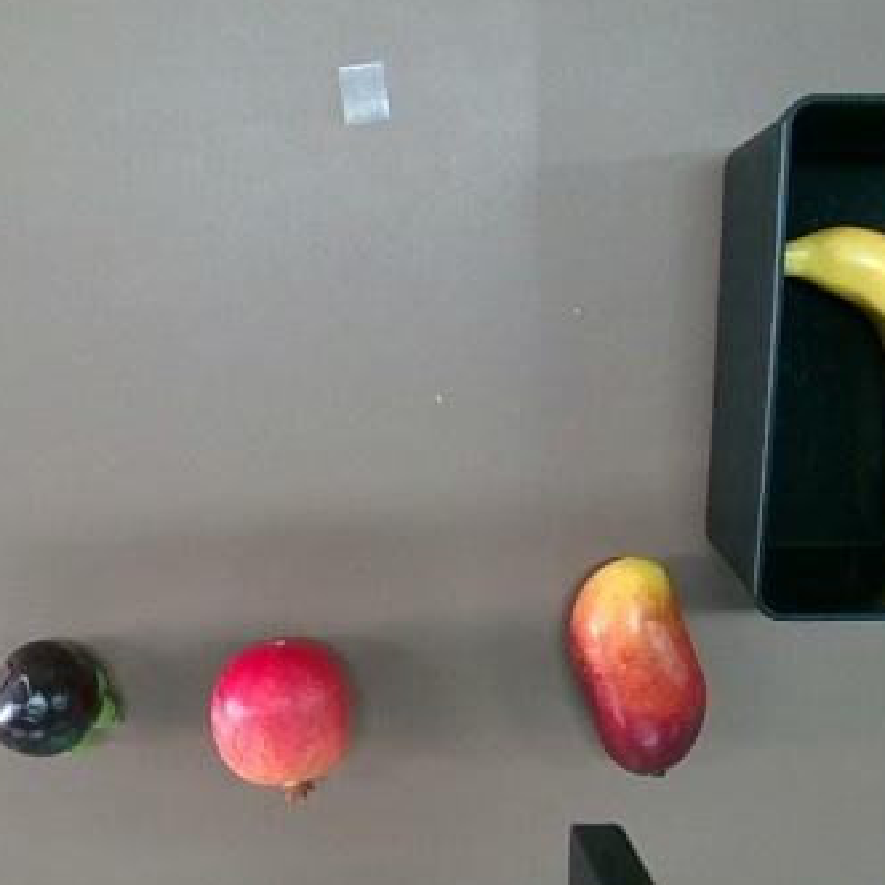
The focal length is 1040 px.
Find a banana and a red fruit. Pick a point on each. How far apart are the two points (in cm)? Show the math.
Banana: pixel (865, 265), depth ~ 52.6 cm
Red fruit: pixel (278, 705), depth ~ 53.7 cm
Offset in the image plane ~ 37.7 cm
Depth offset = 53.7 - 52.6 = 1.1 cm
Straight-line distance = sqrt(offset in the image plane**2 + depth offset**2) = sqrt(37.7**2 + 1.1**2) = 37.7 cm
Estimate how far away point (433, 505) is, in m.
0.584
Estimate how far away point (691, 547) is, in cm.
58.6
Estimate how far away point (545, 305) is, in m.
0.564
